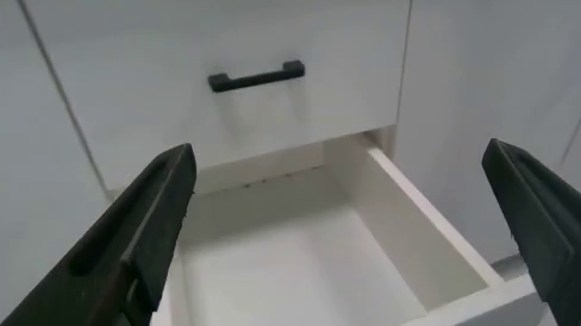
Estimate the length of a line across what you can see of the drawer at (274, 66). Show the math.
True size ≈ 37.2 cm
Opposite edges: (62, 85), (401, 56)
Size in pixels = √((401 - 62)² + (85 - 56)²) = 340 px
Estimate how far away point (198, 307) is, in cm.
51.4
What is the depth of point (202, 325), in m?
0.494
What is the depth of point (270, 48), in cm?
42.0
